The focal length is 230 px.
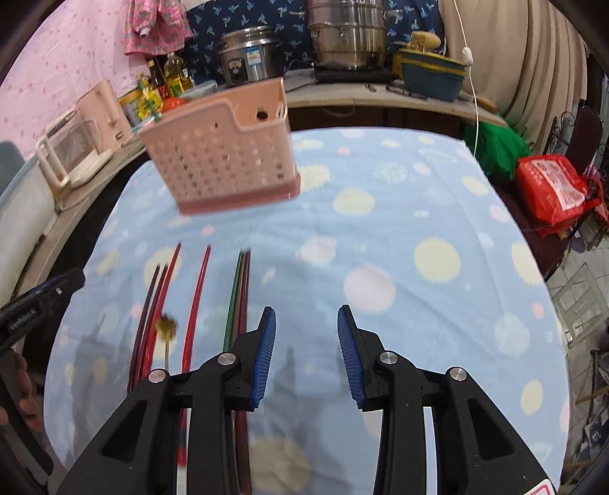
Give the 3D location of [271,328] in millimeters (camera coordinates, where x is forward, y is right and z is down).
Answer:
(110, -17, 35)

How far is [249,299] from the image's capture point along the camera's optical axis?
0.710ft

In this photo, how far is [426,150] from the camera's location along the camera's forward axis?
35.1 cm

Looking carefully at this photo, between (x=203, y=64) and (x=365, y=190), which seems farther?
(x=203, y=64)

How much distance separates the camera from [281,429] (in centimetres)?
14.2

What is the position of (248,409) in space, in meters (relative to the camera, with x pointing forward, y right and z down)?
(0.066, -0.019, 0.052)

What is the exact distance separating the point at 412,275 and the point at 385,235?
5.5 centimetres

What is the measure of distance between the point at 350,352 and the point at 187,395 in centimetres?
6.5

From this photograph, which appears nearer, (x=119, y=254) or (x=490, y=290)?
(x=490, y=290)

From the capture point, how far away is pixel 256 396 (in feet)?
0.221

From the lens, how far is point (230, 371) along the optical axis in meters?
0.071

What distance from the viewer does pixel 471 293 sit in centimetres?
18.5

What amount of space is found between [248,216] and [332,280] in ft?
0.462

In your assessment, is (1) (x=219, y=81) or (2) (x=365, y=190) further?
(1) (x=219, y=81)

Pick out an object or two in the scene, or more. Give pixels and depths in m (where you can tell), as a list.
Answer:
- blue cloth [438,213]: 0.252 m
- red bag [548,190]

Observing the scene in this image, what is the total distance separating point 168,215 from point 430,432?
1.379ft

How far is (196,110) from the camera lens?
0.632 ft

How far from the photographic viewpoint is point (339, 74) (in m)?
0.592
